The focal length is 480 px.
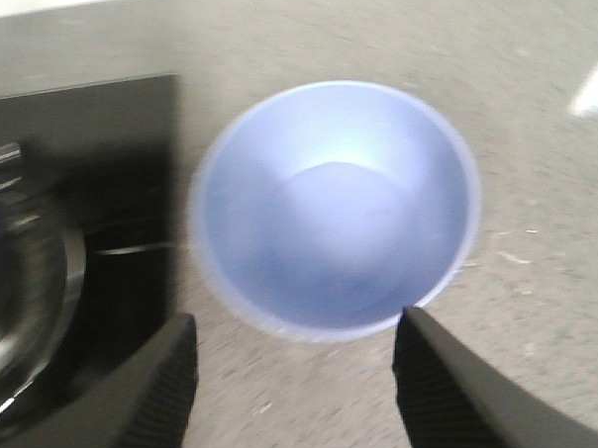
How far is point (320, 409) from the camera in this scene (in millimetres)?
284

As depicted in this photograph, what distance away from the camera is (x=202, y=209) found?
0.870 ft

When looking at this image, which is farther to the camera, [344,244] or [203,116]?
[203,116]

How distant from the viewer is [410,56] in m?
0.384

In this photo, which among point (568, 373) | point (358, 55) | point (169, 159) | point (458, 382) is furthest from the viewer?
point (358, 55)

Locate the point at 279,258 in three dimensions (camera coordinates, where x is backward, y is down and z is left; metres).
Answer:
(-0.309, 0.022, 0.012)

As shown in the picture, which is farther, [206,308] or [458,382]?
[206,308]

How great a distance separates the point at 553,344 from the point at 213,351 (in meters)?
0.202

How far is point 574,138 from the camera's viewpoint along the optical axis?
0.337m

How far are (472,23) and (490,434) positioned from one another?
0.395 metres

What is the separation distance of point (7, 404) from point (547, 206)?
1.176ft

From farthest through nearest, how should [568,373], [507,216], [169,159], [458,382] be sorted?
[169,159], [507,216], [568,373], [458,382]

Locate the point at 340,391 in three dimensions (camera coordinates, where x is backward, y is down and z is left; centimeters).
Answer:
(-28.6, 9.8, -2.4)

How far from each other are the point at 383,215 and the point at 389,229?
0.011m

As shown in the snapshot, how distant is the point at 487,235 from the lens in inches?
12.39

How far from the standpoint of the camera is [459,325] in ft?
0.965

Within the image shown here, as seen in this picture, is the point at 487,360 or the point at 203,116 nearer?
the point at 487,360

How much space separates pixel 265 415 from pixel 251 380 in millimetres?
22

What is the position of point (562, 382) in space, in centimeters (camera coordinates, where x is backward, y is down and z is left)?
(-27.6, 8.9, -14.8)

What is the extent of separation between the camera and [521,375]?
0.280m

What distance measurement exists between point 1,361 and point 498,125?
362 mm

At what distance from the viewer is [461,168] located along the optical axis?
253 millimetres

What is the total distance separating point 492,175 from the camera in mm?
332
